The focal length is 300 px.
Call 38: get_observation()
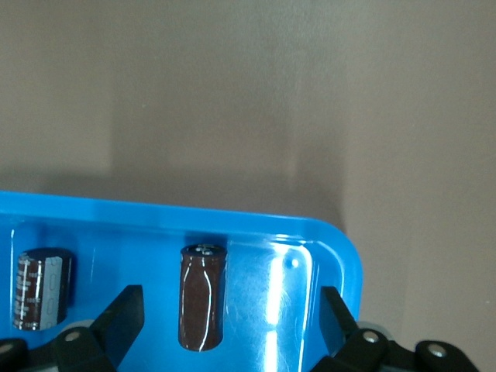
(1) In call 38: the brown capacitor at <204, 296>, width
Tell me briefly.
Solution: roughly 2.7 cm
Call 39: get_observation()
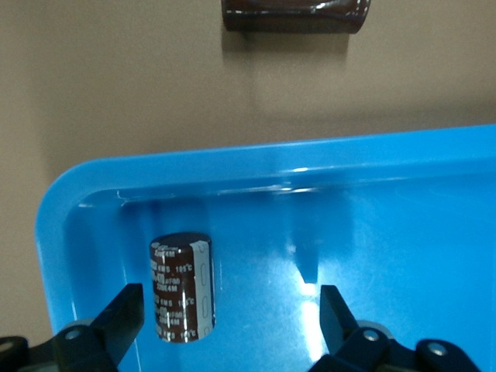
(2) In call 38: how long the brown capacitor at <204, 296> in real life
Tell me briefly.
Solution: Maybe 6.6 cm.
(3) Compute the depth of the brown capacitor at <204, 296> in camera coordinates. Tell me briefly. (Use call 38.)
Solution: I'd say 18.3 cm.
